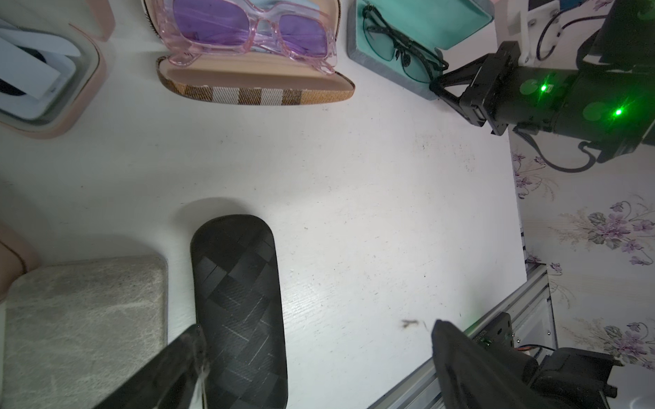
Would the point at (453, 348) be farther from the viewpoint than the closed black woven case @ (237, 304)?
Nope

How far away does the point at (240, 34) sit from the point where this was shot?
17.8 cm

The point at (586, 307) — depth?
51.9 cm

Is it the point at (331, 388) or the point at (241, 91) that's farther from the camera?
The point at (331, 388)

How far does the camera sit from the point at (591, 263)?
50.0 cm

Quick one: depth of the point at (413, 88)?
32.2 cm

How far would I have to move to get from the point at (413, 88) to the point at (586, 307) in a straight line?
60.1 cm

